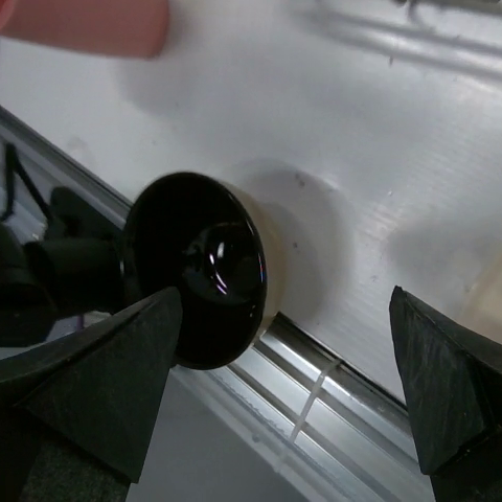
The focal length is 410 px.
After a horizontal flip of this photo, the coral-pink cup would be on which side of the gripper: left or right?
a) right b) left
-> a
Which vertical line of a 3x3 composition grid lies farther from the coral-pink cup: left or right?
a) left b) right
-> b
